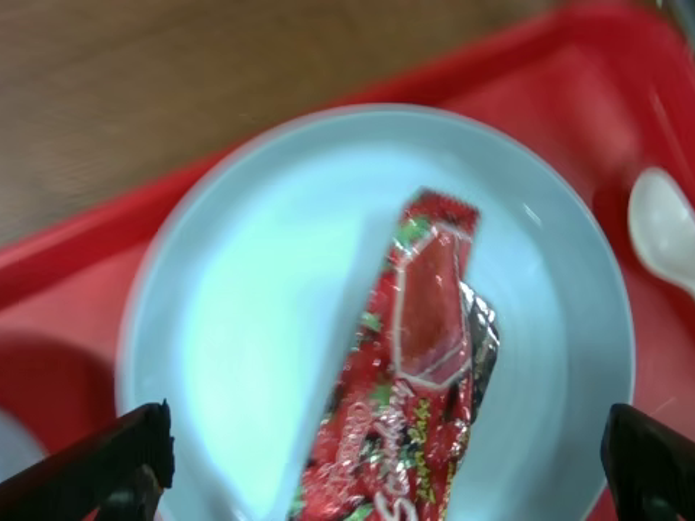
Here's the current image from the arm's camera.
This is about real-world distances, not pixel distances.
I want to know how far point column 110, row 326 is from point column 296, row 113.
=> Taking depth into account, point column 110, row 326 and point column 296, row 113 are 10.4 centimeters apart.
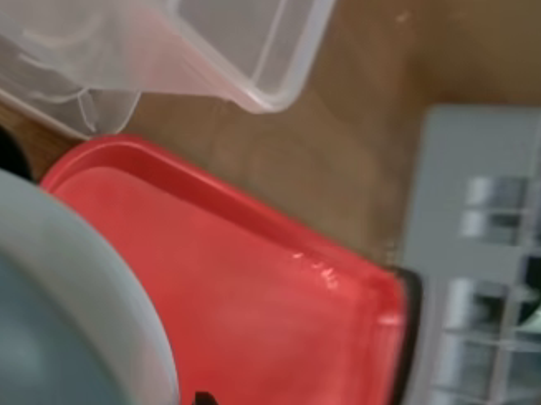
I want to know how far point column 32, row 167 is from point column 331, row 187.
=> Taking depth into account, point column 32, row 167 and point column 331, row 187 are 25.2 centimeters apart.
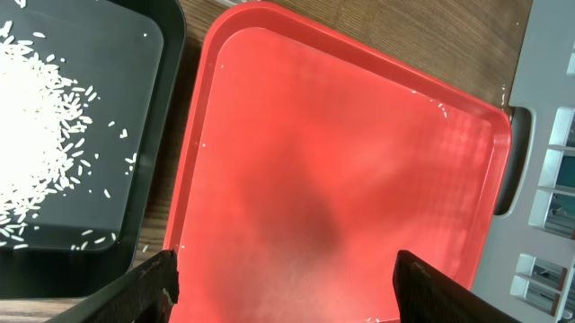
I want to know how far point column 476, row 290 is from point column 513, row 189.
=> Taking depth into account, point column 476, row 290 and point column 513, row 189 are 15.1 centimeters apart.
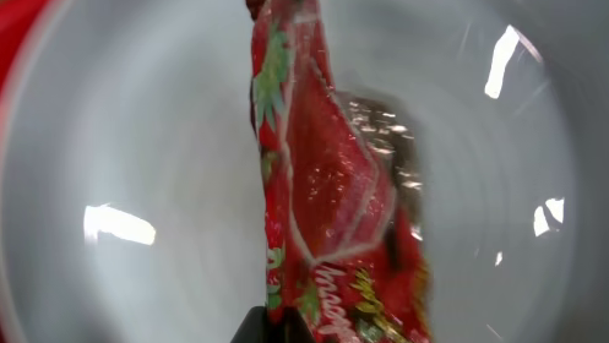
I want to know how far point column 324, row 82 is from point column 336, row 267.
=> Taking depth into account, point column 324, row 82 and point column 336, row 267 are 5.4 centimeters apart.
